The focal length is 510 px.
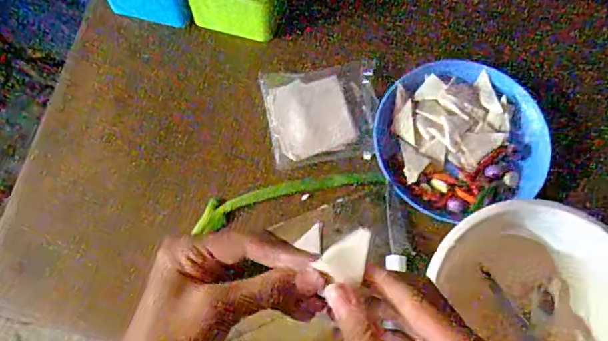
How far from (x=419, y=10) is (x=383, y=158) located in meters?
0.214

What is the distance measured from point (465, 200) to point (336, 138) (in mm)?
184

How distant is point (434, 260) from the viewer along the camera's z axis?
542 millimetres

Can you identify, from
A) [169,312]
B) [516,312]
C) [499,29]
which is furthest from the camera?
[499,29]

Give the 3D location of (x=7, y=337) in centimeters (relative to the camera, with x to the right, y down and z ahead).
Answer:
(-80.6, 45.4, 138.2)

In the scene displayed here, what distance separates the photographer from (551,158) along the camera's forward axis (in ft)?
2.100

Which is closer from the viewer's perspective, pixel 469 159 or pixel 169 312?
pixel 169 312

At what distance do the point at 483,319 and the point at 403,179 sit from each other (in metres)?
0.191

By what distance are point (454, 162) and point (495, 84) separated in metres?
0.123

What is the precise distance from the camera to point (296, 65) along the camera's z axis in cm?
70.2

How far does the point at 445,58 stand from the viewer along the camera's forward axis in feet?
2.293

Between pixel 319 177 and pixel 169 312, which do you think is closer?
pixel 169 312

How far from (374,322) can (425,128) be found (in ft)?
1.485

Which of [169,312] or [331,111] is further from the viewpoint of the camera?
[331,111]

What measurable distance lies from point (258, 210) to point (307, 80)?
0.634ft

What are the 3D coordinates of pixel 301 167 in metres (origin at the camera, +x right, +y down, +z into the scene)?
(-0.004, -0.004, 0.667)

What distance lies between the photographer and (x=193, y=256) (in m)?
0.277

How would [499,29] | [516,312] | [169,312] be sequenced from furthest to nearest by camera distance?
[499,29] → [516,312] → [169,312]

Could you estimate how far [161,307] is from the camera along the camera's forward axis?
26.6 centimetres

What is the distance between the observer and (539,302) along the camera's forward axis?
60.9 cm

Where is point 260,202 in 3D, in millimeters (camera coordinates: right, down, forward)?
(-56, 41, 654)

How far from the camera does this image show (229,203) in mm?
654

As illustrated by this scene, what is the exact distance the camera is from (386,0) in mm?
692
